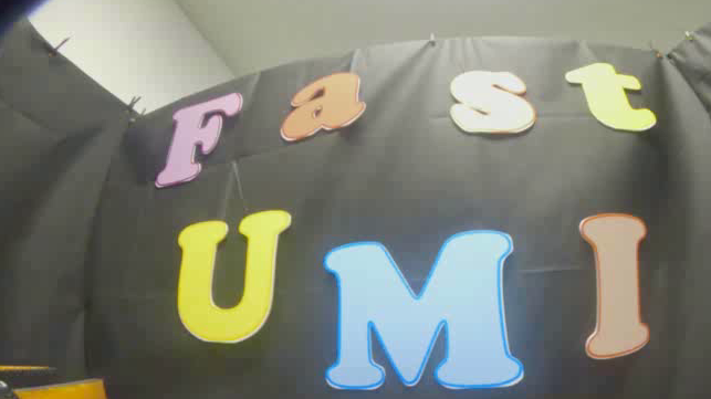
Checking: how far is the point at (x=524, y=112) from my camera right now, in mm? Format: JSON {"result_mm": 432}
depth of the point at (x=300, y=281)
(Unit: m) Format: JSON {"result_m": 0.476}
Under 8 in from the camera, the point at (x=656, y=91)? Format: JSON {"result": false}
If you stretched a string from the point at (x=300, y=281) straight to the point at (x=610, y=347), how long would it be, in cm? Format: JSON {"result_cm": 43.7}
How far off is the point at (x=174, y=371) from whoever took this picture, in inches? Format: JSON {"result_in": 21.2}
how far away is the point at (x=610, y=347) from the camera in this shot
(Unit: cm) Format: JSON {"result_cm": 32.6}
